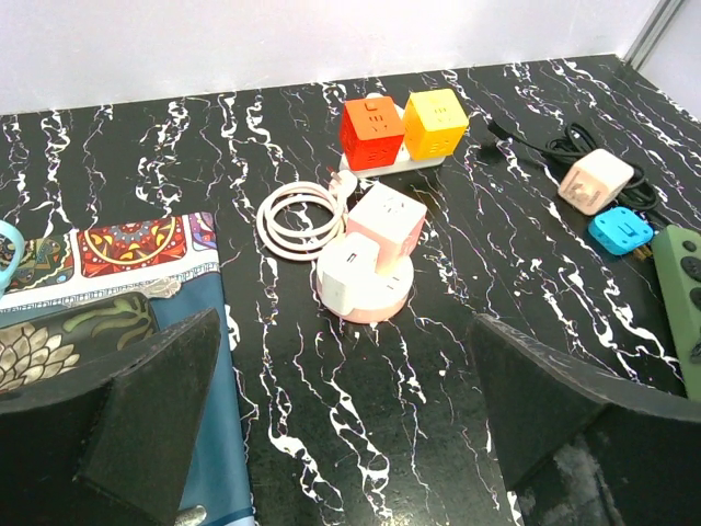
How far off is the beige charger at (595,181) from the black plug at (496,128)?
6.5 inches.
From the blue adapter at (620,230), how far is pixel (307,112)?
17.8 inches.
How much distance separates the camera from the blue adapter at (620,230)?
20.2 inches.
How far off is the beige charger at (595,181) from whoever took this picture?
20.9 inches.
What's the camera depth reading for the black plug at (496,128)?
24.8 inches.
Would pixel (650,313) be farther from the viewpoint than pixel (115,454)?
Yes.
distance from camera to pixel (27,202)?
19.3 inches.
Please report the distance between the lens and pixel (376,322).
17.2 inches.
